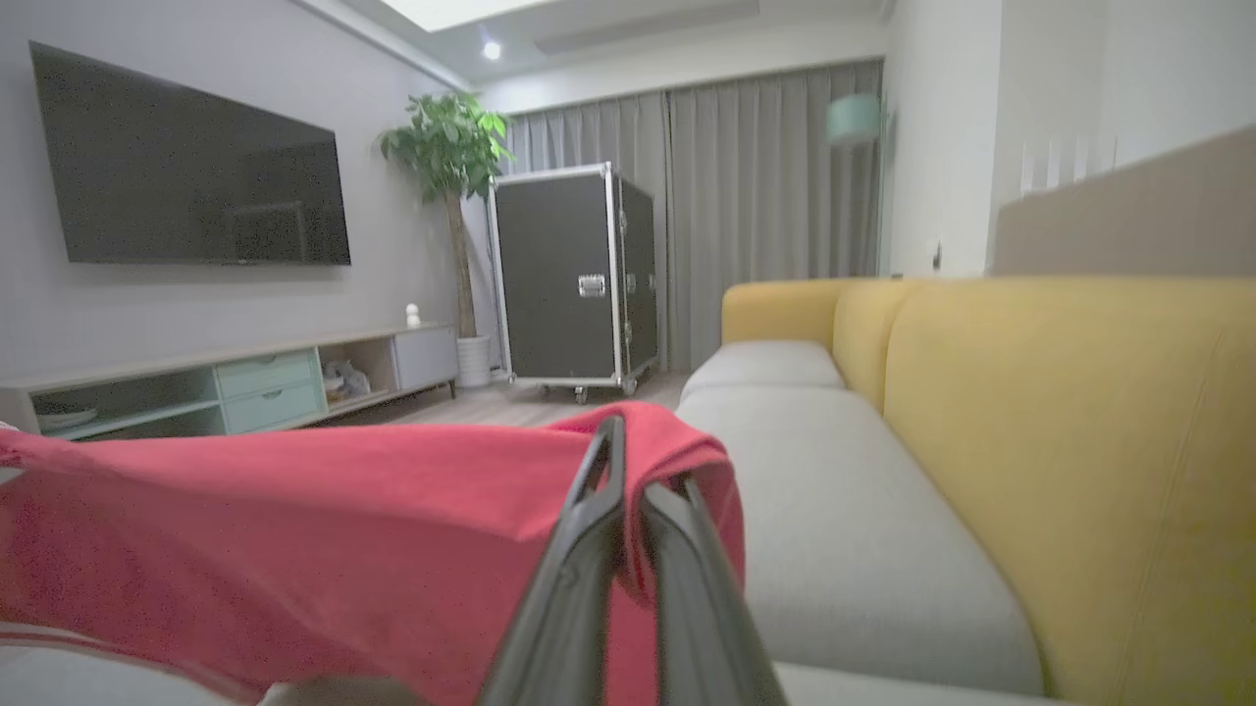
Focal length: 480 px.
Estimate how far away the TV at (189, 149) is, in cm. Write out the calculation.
Real size ≈ 71.7 cm
Edge pixels: (188, 264), (191, 87)
Apparent size = √((191 - 188)² + (264 - 87)²) = 177 px
Depth = focal length · real size / apparent size = 480 · 71.7 / 177 = 194.4 cm
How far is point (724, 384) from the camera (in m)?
1.67
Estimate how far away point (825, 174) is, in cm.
320.9
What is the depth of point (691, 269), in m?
3.57
